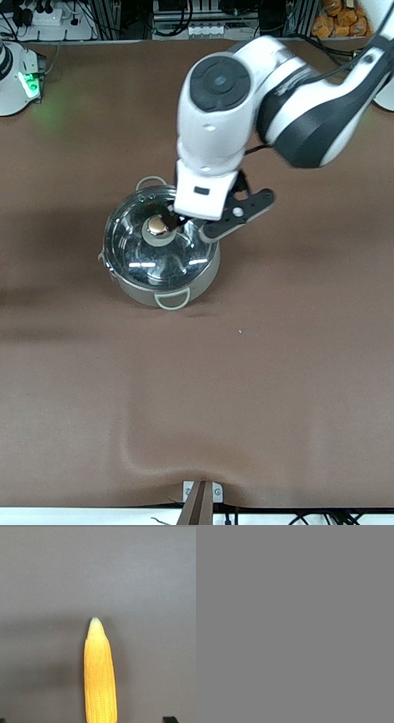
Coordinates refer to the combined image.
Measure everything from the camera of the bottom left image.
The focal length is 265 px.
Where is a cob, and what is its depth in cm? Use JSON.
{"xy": [101, 686], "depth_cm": 39.1}
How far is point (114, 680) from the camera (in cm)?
40.4
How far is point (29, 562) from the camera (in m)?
0.421
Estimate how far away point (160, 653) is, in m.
0.432
